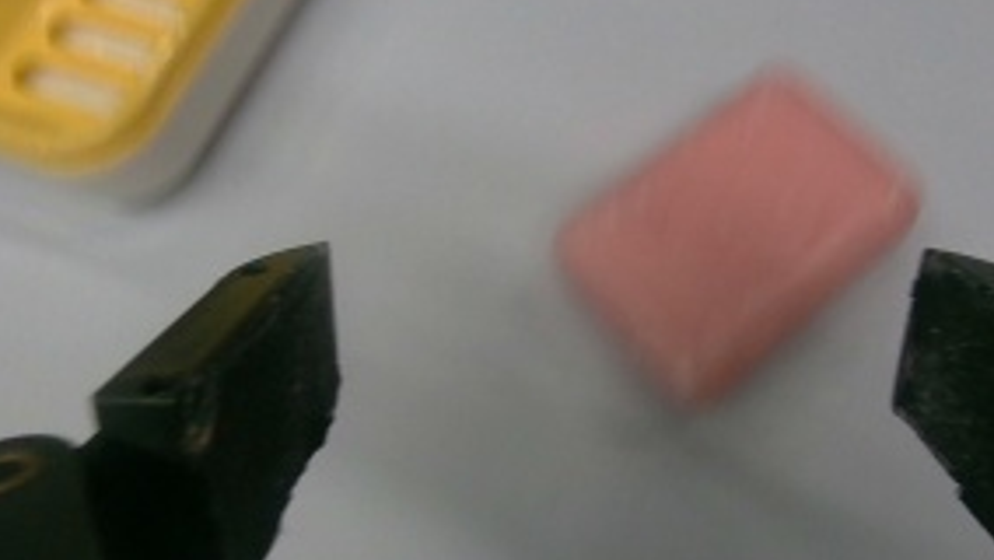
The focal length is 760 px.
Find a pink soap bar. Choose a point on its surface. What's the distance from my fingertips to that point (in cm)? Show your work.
Where the fingertips would meet: pixel (601, 302), depth ≈ 11.2 cm
Pink soap bar: pixel (719, 246), depth ≈ 17.0 cm
Ahead = object depth - fingertip depth = 17.0 - 11.2 = 5.8 cm
Right of the fingertips ≈ 3.1 cm
Down from the fingertips ≈ -0.9 cm
Straight-line distance = √(ahead² + right² + down²) = √(5.8² + 3.1² + (-0.9)²) = 6.6 cm
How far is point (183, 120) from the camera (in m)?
0.196
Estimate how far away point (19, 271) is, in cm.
20.9
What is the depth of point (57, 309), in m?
0.204
